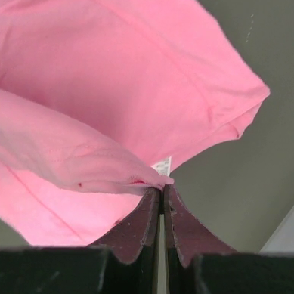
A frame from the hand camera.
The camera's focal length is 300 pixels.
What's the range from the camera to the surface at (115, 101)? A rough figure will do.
Around 28 cm

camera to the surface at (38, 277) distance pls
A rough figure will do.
Around 3 cm

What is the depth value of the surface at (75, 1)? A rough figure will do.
Around 25 cm

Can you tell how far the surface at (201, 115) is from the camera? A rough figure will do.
Around 30 cm

